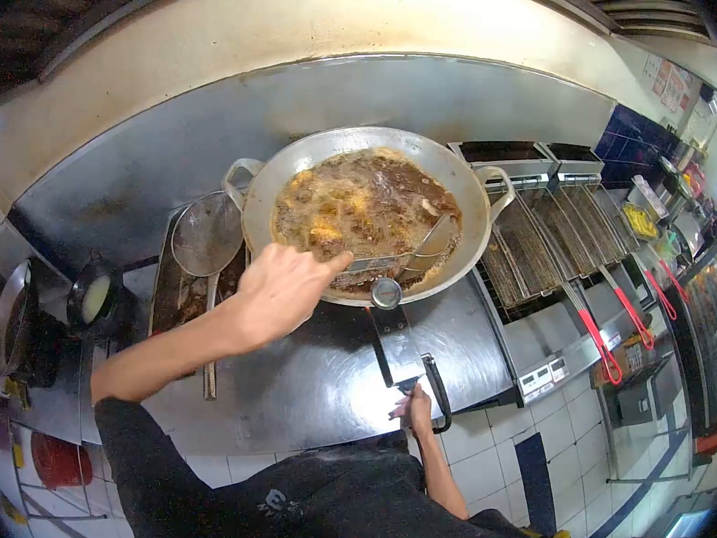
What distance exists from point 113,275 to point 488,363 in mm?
1163

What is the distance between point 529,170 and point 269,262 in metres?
0.869

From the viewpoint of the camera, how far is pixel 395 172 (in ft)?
2.471

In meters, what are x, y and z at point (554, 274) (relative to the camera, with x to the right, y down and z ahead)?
(0.662, 0.018, 0.780)

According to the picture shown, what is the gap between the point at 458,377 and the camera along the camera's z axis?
0.680 m

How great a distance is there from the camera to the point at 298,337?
0.774 metres

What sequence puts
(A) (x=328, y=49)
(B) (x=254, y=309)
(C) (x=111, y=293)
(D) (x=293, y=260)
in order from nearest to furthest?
(B) (x=254, y=309), (D) (x=293, y=260), (A) (x=328, y=49), (C) (x=111, y=293)

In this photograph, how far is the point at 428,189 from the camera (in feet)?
2.341

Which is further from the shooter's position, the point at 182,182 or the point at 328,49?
the point at 182,182

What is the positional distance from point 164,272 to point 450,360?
36.31 inches

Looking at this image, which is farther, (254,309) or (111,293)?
(111,293)

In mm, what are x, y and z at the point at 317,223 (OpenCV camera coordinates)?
(-94, -106, 648)

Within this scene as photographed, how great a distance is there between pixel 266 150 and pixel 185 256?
420 mm

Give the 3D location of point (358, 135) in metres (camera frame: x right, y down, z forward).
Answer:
(0.001, -0.402, 0.781)

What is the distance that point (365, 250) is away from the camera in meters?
0.610

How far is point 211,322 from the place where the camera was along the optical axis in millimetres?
226

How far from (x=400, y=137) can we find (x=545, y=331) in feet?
2.565

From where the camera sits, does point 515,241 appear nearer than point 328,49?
No

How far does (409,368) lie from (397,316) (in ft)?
0.434

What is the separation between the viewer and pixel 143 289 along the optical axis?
0.869 meters

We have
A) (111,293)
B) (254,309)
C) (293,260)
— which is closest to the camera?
(254,309)

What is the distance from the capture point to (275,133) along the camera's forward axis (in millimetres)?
721

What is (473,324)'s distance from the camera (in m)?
0.770
